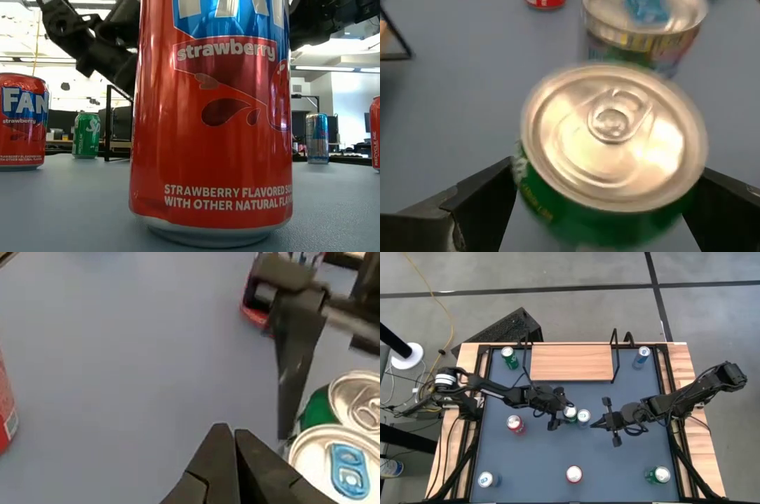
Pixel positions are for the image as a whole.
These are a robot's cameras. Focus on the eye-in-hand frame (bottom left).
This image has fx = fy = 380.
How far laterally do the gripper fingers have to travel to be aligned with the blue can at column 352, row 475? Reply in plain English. 4.8 centimetres right to line up with the blue can at column 352, row 475.
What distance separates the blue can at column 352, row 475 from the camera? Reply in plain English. Approximately 14.7 centimetres.
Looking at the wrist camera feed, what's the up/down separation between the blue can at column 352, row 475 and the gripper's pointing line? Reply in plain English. The blue can at column 352, row 475 is 3.0 centimetres down.
